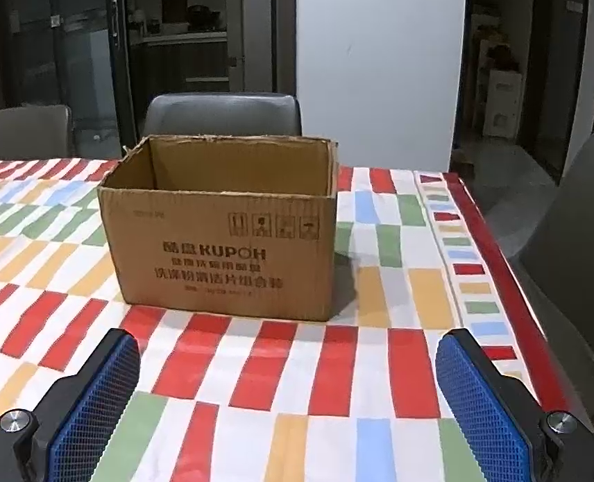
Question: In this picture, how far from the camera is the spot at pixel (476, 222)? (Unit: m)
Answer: 0.640 m

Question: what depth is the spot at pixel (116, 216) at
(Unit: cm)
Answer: 40.0 cm

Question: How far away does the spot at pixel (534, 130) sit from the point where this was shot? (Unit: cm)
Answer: 316.4 cm

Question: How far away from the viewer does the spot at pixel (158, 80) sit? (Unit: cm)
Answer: 350.4 cm

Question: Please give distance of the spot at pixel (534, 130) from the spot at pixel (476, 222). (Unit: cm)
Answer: 319.5 cm

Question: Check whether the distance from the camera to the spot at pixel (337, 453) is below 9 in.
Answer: No

